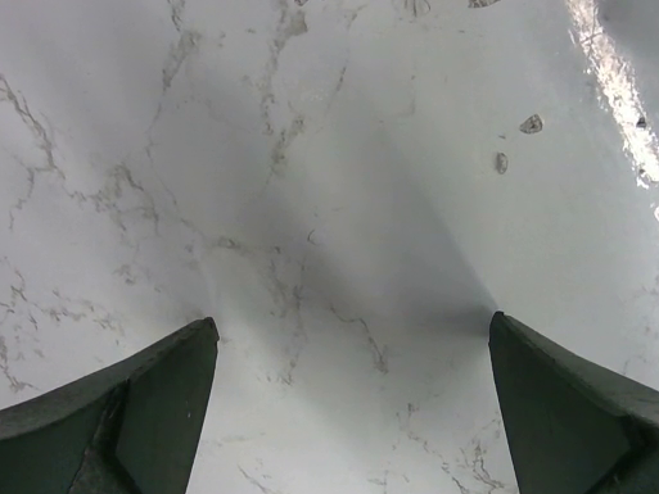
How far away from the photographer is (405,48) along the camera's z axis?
0.12 meters

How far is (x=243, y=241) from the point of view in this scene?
0.483 feet

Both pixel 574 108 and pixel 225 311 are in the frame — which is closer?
pixel 574 108

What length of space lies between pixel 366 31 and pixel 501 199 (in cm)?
5.6

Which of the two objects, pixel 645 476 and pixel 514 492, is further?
pixel 514 492

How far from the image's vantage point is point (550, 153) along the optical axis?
129 mm

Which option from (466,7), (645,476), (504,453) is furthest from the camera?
(504,453)

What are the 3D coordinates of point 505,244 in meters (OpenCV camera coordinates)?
(0.049, -0.001, 0.139)

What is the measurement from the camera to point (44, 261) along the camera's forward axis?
0.512 ft

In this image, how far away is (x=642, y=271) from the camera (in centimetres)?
13.7

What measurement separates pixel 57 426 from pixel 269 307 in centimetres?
8.3

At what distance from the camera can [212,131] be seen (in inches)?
5.37

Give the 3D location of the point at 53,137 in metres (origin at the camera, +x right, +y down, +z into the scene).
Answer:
(-0.075, -0.030, 0.142)

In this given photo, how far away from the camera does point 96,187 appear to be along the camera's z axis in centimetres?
14.6

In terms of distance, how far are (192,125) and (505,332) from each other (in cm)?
10.0

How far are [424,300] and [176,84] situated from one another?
9.0 centimetres

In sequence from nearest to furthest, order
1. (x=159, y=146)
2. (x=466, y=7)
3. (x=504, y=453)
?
(x=466, y=7), (x=159, y=146), (x=504, y=453)

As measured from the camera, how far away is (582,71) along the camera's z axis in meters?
0.12

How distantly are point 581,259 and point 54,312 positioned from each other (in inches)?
6.35

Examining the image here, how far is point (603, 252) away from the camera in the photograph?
5.38 inches

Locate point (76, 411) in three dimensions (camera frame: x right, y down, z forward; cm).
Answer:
(-4.1, 2.6, 8.1)

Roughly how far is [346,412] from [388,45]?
0.371 ft

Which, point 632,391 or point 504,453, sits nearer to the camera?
point 632,391
